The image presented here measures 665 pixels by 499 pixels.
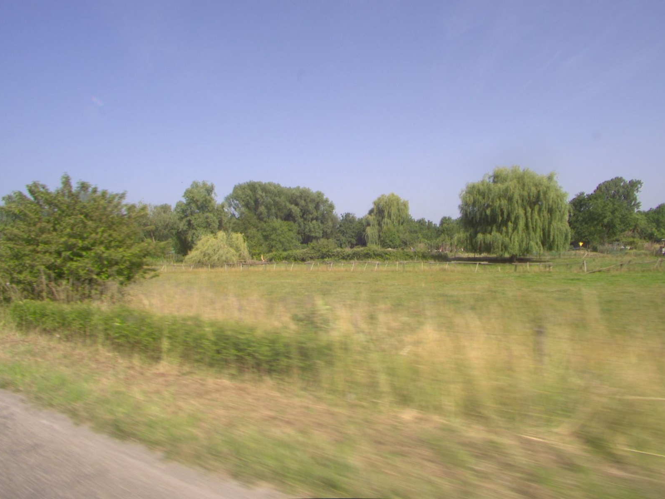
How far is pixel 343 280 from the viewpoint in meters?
38.4

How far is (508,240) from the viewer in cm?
5378

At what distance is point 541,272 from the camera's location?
43467mm

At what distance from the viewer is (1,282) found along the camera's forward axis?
1106cm

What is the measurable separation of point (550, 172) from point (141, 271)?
59.0 m

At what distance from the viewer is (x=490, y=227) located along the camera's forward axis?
187ft

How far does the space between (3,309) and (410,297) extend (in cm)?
1944

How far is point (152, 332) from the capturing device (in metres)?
6.68

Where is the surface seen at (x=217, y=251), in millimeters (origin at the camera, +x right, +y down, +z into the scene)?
(-19784, 390, 70565)

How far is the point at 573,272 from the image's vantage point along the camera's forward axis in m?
42.4

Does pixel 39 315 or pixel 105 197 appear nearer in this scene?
pixel 39 315

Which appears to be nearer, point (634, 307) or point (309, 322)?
point (309, 322)

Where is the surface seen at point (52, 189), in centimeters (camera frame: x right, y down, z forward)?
(-821, -167, 1211)

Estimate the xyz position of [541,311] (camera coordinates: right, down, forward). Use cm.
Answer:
(909, 259, 1752)

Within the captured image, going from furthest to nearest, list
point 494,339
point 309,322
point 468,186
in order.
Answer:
1. point 468,186
2. point 494,339
3. point 309,322

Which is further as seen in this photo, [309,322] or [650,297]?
[650,297]

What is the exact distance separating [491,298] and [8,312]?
20481mm

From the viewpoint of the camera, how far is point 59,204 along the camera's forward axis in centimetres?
1062

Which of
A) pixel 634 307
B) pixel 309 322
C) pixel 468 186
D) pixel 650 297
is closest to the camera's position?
pixel 309 322

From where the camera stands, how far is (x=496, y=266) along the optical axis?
54648mm

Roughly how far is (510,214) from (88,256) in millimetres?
54174

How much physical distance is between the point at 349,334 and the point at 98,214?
25.2 feet

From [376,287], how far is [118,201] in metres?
21.2
